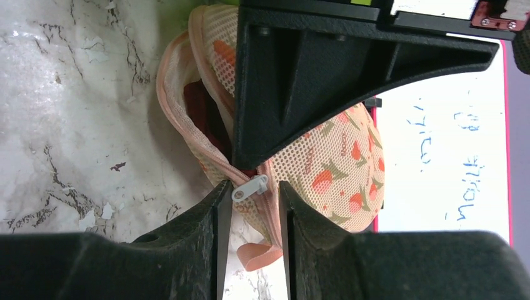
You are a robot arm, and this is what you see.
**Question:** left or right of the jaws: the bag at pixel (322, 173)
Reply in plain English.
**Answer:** To line up with the bag at pixel (322, 173), the gripper must shift right.

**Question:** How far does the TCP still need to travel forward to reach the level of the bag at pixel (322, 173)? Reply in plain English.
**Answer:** The forward offset of the bag at pixel (322, 173) from the gripper's fingertips along the gripper's axis is 4.2 cm.

